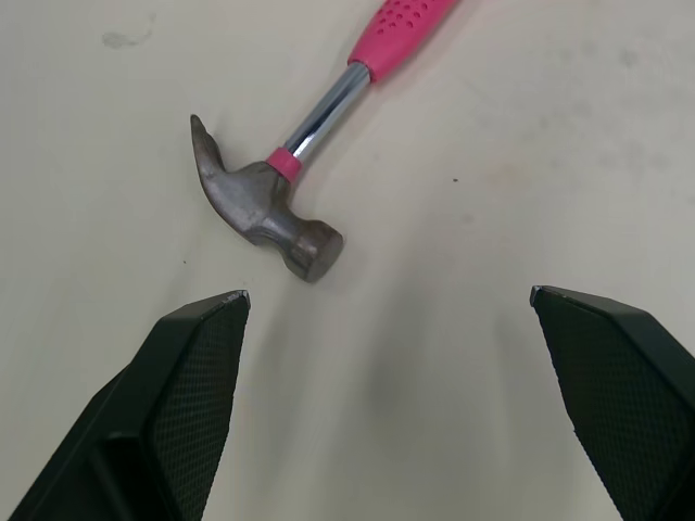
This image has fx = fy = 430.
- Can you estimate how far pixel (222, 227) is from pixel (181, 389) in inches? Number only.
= 4.2
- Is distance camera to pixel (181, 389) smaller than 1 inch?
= no
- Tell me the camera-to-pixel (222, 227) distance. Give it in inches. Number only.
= 6.4
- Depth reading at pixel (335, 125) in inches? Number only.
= 6.6
